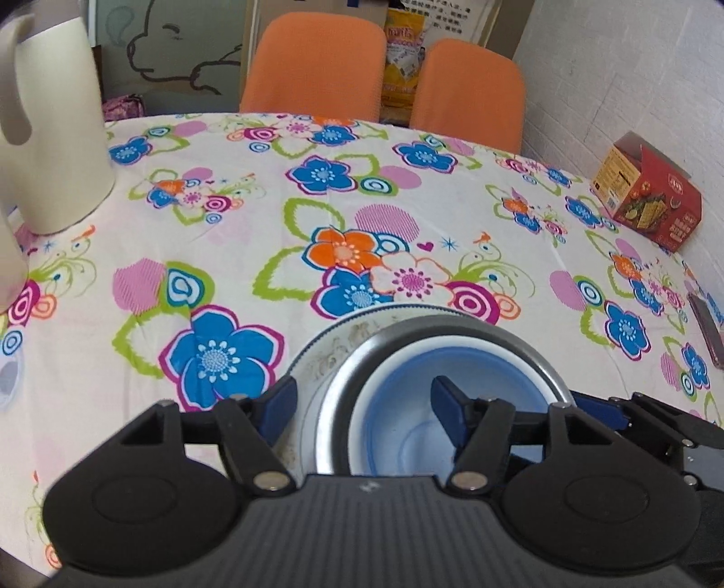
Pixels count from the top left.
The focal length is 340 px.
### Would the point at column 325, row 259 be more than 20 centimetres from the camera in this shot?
Yes

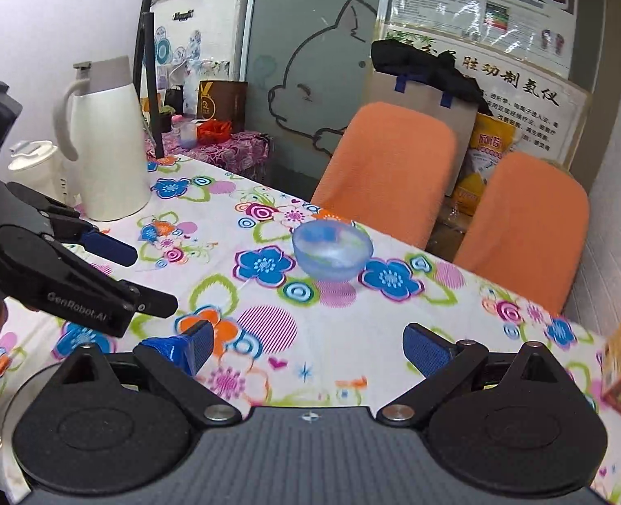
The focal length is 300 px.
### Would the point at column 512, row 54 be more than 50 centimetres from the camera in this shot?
Yes

